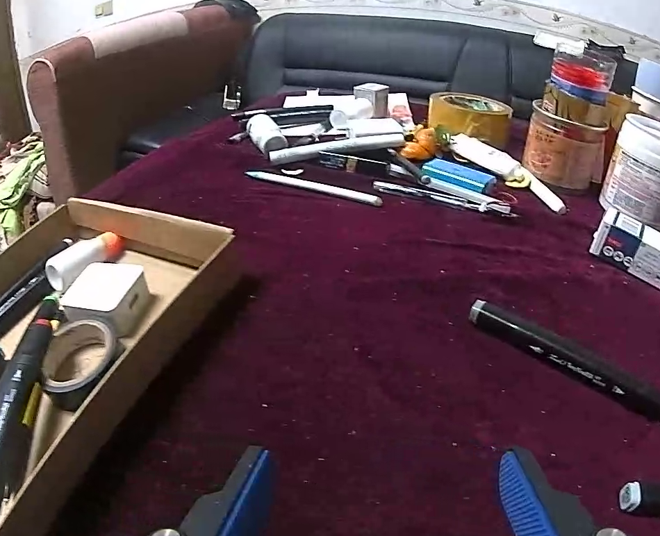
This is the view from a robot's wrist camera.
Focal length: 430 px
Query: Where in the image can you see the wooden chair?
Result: Not visible.
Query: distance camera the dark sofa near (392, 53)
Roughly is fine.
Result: Approximately 133 cm.
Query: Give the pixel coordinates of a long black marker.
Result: (576, 362)
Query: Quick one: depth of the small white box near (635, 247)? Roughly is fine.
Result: Approximately 28 cm.
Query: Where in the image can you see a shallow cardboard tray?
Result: (108, 401)
